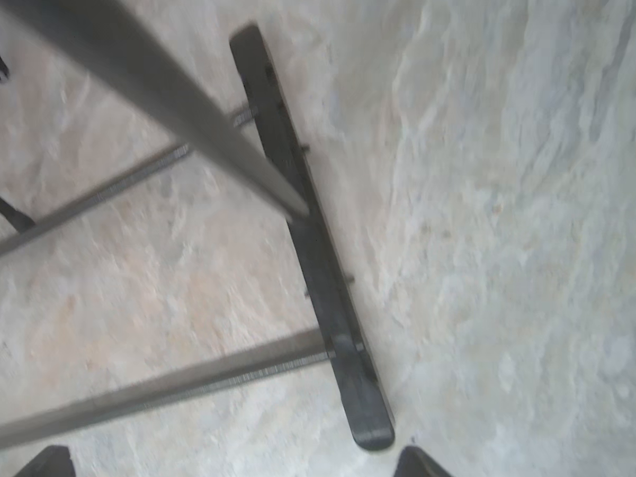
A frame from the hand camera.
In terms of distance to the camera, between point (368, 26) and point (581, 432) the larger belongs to point (368, 26).
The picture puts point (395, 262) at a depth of 12 in.
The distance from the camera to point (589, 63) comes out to 12 in.
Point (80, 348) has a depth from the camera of 12 in.
